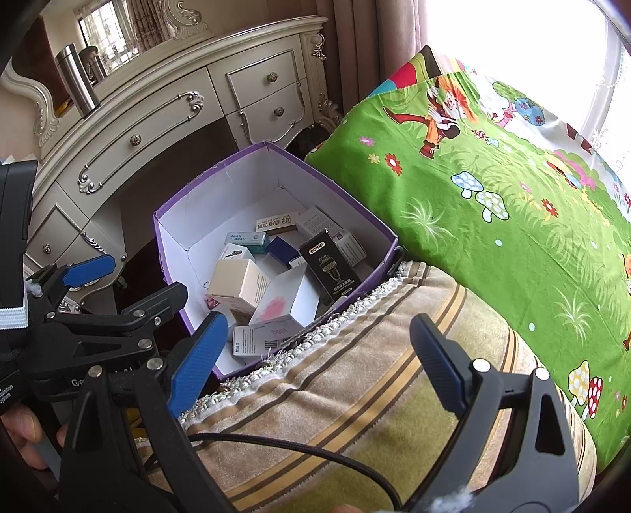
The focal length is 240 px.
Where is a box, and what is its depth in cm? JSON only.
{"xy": [237, 283], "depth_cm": 26.4}
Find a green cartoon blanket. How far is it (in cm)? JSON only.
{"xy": [491, 191], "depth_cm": 28.6}
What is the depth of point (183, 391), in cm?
6.2
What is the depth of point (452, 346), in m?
0.079
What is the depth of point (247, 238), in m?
0.382
